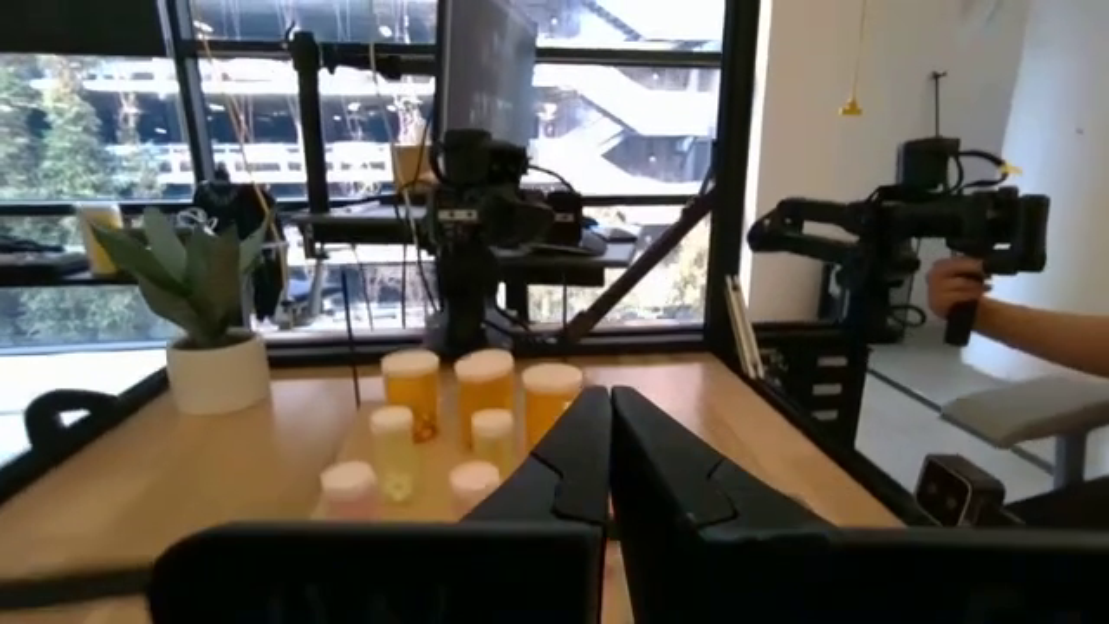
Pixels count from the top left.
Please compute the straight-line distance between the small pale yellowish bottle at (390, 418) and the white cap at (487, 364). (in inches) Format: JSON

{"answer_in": 3.8}

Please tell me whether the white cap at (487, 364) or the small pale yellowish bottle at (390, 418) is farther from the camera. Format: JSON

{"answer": "white cap"}

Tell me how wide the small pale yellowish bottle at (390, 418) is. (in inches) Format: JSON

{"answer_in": 1.2}

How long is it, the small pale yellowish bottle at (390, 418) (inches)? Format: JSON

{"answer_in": 2.6}

